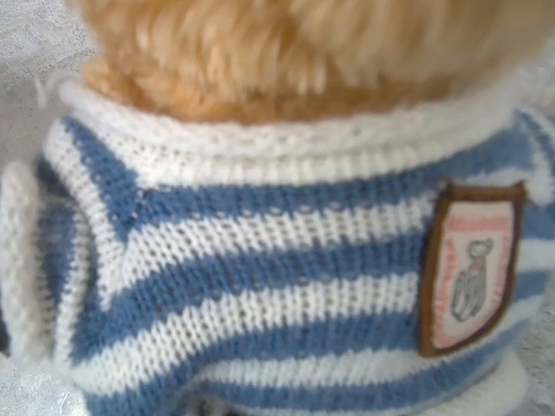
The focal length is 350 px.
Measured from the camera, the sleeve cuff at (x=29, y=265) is 56 mm away.
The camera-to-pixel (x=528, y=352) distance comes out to 146 mm.
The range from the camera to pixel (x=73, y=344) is 59 mm.
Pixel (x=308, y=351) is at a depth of 69 mm.
